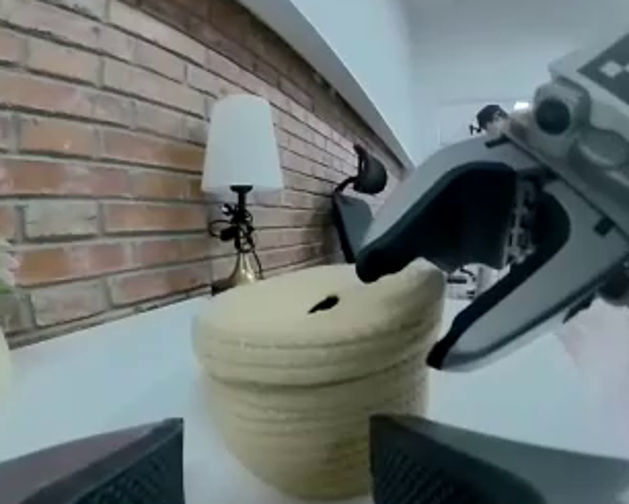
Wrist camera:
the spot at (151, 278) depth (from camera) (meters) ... 0.502
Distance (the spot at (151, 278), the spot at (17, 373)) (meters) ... 0.287
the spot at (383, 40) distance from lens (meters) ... 1.579
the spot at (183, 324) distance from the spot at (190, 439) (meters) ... 0.269
